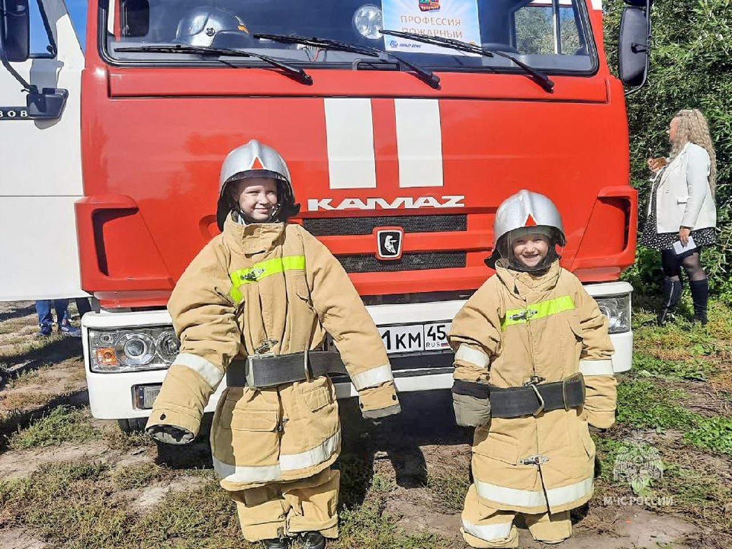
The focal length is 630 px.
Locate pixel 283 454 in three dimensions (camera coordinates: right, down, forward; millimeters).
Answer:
(-324, 705, 2475)

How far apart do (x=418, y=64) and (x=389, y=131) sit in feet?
1.35

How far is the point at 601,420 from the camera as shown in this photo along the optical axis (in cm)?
252

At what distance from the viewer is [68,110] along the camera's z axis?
336 cm

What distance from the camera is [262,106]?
2.88m

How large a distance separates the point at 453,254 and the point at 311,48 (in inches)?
48.2

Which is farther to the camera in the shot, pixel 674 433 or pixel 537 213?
pixel 674 433

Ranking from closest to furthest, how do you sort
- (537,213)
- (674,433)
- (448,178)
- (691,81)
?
(537,213), (448,178), (674,433), (691,81)

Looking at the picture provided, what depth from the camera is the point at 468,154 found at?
10.2 feet

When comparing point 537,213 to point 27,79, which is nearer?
point 537,213

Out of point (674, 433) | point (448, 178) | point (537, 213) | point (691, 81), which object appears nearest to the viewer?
point (537, 213)

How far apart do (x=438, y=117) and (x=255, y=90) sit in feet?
2.87

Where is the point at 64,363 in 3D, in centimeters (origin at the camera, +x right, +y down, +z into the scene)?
(-288, 86, 604)

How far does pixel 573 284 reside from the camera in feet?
8.42

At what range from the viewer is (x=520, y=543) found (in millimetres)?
2715

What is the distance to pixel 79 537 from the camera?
2836 mm

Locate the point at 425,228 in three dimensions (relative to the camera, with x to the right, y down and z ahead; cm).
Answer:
(30, -23, 313)

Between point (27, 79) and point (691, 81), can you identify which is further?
point (691, 81)

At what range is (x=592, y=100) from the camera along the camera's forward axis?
3.29 m

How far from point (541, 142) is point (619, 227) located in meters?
0.65

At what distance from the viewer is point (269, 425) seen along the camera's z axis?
2.44 metres

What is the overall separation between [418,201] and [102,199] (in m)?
1.44

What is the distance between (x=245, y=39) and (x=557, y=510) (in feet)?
8.33
